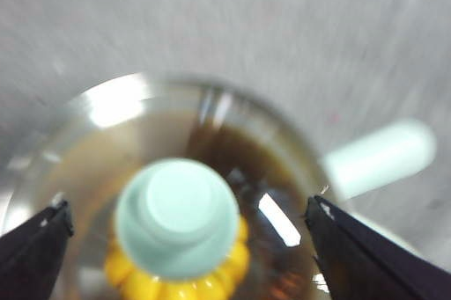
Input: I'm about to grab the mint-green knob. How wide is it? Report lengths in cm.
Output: 4.7 cm wide.
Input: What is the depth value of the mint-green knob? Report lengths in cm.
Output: Its depth is about 14.0 cm.
